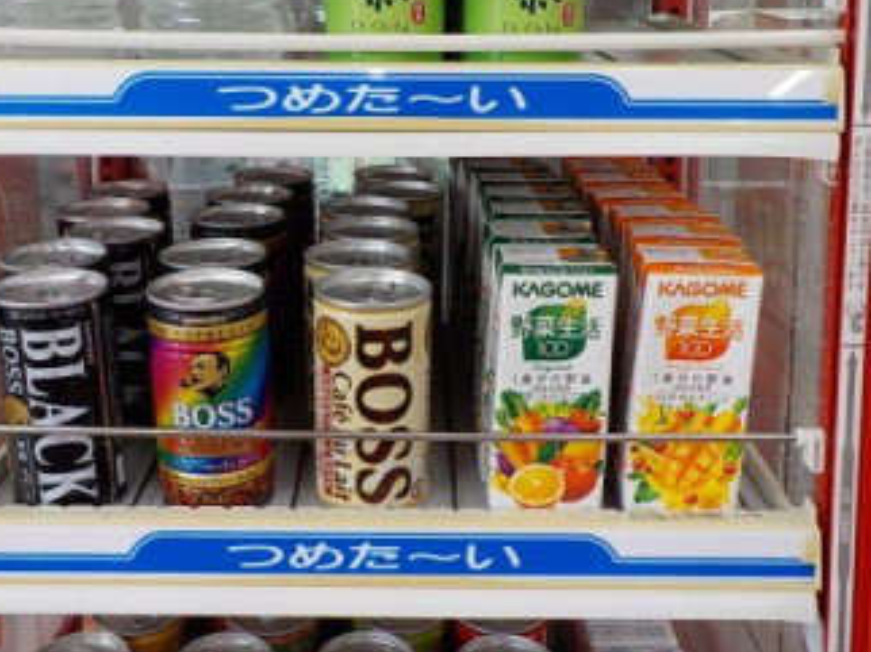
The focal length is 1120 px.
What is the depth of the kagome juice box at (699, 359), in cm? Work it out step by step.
Edge pixels: (706, 238), (696, 512)
True size ≈ 12.6 cm
Size in the image = sqrt((706 - 696)^2 + (512 - 238)^2) = 274 px
Depth = focal length * true size / size in the image = 1120 * 12.6 / 274 = 51.5 cm
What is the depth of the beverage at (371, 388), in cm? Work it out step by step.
Edge pixels: (371, 267), (371, 506)
True size ≈ 11.1 cm
Size in the image = 506 - 267 = 239 px
Depth = focal length * true size / size in the image = 1120 * 11.1 / 239 = 52.0 cm
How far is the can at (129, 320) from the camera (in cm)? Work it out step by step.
Edge pixels: (87, 218), (150, 421)
True size ≈ 11.7 cm
Size in the image = sqrt((150 - 87)^2 + (421 - 218)^2) = 213 px
Depth = focal length * true size / size in the image = 1120 * 11.7 / 213 = 61.5 cm
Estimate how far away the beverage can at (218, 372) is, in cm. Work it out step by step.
Edge pixels: (203, 268), (220, 507)
True size ≈ 11.1 cm
Size in the image = sqrt((220 - 203)^2 + (507 - 268)^2) = 240 px
Depth = focal length * true size / size in the image = 1120 * 11.1 / 240 = 51.8 cm
